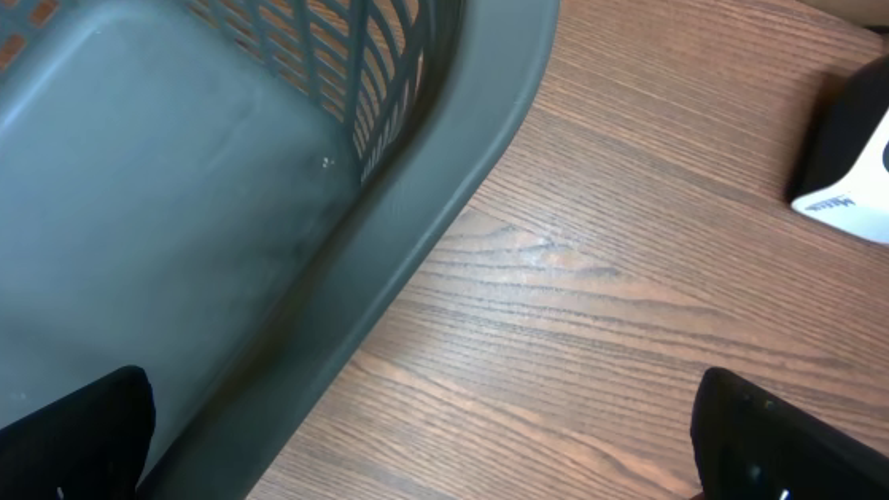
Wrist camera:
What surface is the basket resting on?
A brown wood-grain surface
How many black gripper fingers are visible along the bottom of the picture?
There are two black gripper fingers.
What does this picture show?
A close view from above of an empty grey-green plastic basket with slotted sides on a brown wood-grain surface, with black gripper fingers at the bottom corners and part of a black and white object at the right edge.
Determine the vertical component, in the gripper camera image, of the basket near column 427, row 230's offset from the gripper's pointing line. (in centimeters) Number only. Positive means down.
-3.4
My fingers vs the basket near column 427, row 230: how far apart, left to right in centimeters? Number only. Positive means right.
+0.3
